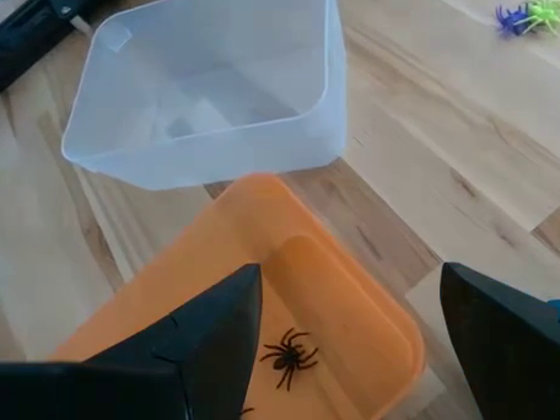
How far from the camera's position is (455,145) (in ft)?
0.780

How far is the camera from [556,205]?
20.1cm

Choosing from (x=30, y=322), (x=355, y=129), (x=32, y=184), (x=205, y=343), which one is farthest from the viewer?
(x=32, y=184)

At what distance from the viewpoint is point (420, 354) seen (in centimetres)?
19.9

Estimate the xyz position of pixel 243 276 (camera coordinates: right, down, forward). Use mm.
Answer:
(-8, 16, 95)

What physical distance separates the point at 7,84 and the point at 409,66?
0.442 metres

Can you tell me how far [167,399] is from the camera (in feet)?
0.180

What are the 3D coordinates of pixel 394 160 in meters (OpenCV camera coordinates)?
(0.074, -0.032, 0.250)

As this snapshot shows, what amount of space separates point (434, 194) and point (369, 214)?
41mm

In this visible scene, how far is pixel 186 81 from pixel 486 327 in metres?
0.333

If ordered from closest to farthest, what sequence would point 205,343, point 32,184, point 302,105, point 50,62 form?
point 205,343, point 302,105, point 32,184, point 50,62

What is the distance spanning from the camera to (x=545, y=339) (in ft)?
0.198

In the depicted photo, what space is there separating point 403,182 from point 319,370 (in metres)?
0.122

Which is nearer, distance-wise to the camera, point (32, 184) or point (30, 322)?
point (30, 322)

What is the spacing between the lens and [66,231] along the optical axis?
347 mm

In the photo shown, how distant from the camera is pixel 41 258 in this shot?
13.66 inches

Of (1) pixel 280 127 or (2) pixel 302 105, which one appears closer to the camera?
(1) pixel 280 127

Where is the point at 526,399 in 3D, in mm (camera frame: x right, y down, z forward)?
(43, 33, 65)

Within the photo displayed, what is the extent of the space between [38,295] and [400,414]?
28.7 centimetres

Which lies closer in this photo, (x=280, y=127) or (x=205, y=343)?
(x=205, y=343)

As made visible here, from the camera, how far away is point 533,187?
0.688 ft

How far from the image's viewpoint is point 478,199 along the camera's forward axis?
0.722 ft

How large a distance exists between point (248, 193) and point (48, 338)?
21.2cm
